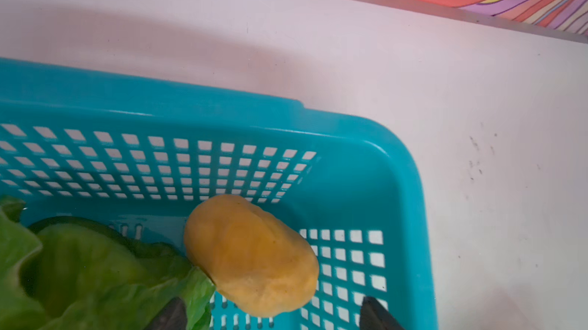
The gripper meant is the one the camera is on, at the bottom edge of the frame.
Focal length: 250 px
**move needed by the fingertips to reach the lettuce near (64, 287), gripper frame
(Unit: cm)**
7.9 centimetres left; 0.8 centimetres up; 0.6 centimetres forward

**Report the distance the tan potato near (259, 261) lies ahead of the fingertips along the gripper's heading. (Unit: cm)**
roughly 4.1 centimetres

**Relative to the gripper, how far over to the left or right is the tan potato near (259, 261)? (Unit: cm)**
0.6 centimetres left

